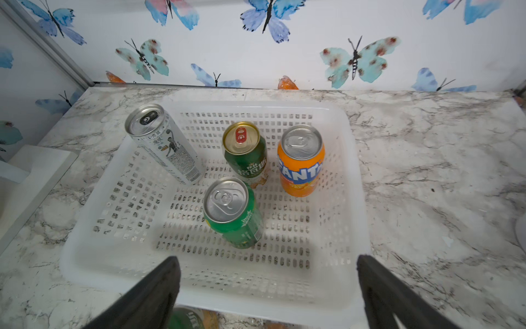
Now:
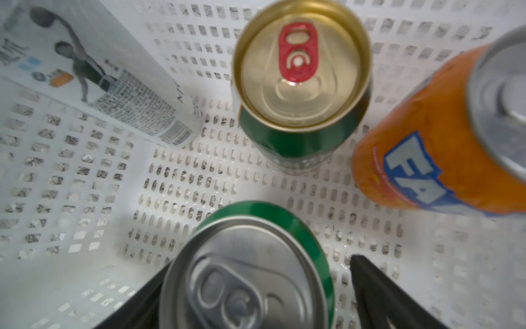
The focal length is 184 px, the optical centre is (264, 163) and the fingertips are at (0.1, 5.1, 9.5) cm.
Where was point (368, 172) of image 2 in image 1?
[282, 178]
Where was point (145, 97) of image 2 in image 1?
[185, 155]
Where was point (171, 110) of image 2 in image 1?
[193, 161]
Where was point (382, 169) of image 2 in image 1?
[281, 172]
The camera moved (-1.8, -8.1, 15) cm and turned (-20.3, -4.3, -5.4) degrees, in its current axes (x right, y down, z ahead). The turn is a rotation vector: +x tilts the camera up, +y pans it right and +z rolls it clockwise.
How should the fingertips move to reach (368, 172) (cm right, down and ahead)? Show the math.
Same point in image 1: (282, 178)
Lens distortion: small
Corrected for the turn = (282, 178) rotated by (20.3, 4.3, 5.4) degrees = (299, 114)
Disparity in x = 299 - 368 = -69 px
Pixels from centre = 299 - 264 = 35 px
Depth = (focal length * move right - pixels from centre * move ahead) / disparity = (184 * (-1.8) - 35 * 15) / (-69) = (-331.2 - 525) / (-69) = -856.2 / (-69) = 12.4 cm
Right of the camera = (x - centre x) * depth / focal length = (368 - 264) * 12.4 / 184 = 7.0 cm
Down from the camera = (y - centre y) * depth / focal length = (172 - 163) * 12.4 / 184 = 0.6 cm
From the fingertips = (right, down, depth) - fingertips = (7.0, 0.6, 12.4) - (0.1, 5.1, 9.5) = (6.9, -4.5, 2.9) cm
Between the fingers? no
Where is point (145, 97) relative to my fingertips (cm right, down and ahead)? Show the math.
Same point in image 1: (185, 155)
Lens distortion: small
Corrected for the turn = (185, 155) rotated by (20.3, 4.3, 5.4) degrees = (199, 80)
Disparity in x = 199 - 145 = 54 px
Pixels from centre = 199 - 264 = -65 px
Depth = (focal length * move right - pixels from centre * move ahead) / disparity = (184 * (-1.8) - (-65) * 15) / 54 = (-331.2 - (-975)) / 54 = 643.8 / 54 = 11.9 cm
Right of the camera: about -7.7 cm
Down from the camera: about -4.0 cm
From the fingertips = (right, down, depth) - fingertips = (-7.7, -4.0, 11.9) - (0.1, 5.1, 9.5) = (-7.8, -9.1, 2.4) cm
Between the fingers? no
